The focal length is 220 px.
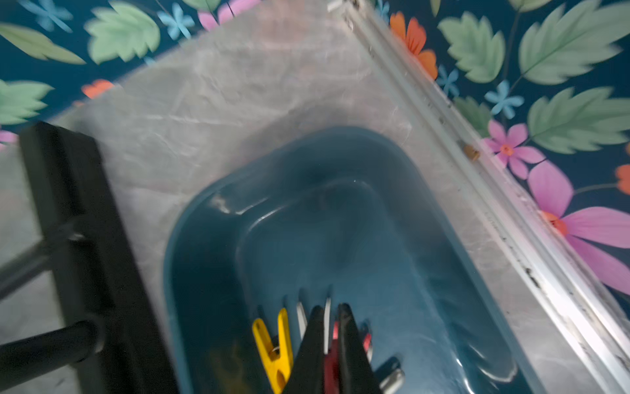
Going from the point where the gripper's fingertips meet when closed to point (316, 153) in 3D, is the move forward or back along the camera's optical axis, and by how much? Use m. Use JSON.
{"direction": "forward", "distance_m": 0.066}

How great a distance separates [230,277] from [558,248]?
29.9cm

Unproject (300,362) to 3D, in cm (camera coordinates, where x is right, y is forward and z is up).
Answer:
(-0.7, 6.3, -4.6)

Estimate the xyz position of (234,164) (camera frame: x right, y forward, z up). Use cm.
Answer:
(-9.3, 22.5, 2.6)

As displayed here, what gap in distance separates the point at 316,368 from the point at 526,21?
25.0 cm

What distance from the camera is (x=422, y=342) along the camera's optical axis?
171mm

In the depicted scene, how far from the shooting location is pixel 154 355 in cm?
17.5

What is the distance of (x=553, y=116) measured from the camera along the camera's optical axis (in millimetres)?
181

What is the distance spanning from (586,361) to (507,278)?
65mm

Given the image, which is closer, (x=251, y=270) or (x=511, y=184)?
(x=251, y=270)

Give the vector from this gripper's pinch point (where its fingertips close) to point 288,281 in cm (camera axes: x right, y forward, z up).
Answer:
(-3.1, 9.1, -2.0)

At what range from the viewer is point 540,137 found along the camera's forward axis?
196 mm

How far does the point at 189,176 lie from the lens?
226 mm

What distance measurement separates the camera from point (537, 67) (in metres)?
0.17

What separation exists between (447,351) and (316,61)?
0.928ft

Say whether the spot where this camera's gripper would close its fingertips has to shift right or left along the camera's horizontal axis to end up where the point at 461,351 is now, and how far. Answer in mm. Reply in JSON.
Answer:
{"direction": "right", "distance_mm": 101}

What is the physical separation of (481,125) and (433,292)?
0.576 feet

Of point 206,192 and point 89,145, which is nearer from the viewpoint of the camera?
point 206,192

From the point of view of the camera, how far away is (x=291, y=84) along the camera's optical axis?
9.68 inches

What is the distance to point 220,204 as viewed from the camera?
16.2 centimetres

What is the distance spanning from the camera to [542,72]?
17.4 cm

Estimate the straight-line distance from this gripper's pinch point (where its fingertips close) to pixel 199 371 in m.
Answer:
0.10

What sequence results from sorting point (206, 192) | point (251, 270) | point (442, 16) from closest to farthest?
1. point (206, 192)
2. point (251, 270)
3. point (442, 16)

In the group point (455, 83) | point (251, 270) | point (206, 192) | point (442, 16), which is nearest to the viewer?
point (206, 192)

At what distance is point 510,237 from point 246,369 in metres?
0.23

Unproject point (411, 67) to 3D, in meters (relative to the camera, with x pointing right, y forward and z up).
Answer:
(0.101, 0.259, 0.137)

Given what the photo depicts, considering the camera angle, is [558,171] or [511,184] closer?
[558,171]
